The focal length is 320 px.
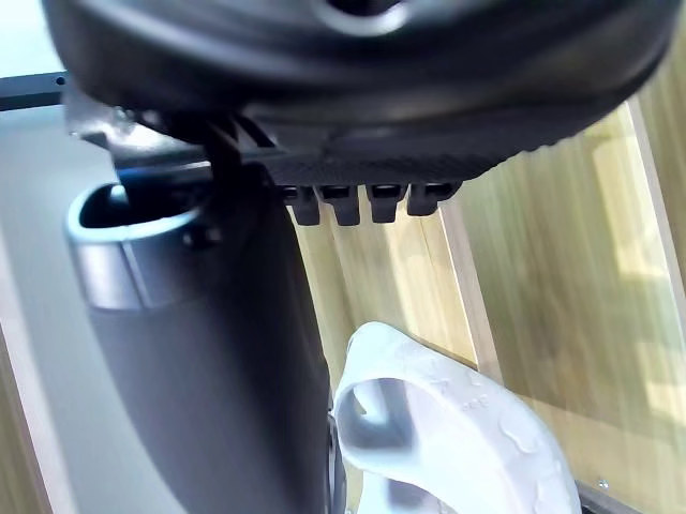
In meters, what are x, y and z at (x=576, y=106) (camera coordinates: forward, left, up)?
(0.052, -0.036, 0.025)

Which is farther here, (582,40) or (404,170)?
(404,170)

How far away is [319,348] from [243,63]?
0.206 feet

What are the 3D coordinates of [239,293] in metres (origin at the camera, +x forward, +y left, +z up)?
(0.052, 0.018, -0.005)

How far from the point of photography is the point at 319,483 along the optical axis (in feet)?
0.246

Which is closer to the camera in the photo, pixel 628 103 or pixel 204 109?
pixel 204 109

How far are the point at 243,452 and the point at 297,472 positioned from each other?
14mm

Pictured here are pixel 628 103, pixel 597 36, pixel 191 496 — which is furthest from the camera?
pixel 628 103

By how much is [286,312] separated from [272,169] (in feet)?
0.103

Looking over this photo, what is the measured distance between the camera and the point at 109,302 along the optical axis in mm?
49

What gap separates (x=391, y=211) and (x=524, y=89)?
85 mm

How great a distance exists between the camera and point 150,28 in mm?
44

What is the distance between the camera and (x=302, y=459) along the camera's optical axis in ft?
0.225

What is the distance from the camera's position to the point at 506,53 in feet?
0.143

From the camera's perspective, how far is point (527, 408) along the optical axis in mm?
139

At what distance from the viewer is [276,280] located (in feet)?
0.198

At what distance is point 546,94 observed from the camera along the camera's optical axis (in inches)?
1.95

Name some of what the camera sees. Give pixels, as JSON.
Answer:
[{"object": "white slipper", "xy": [450, 438]}]
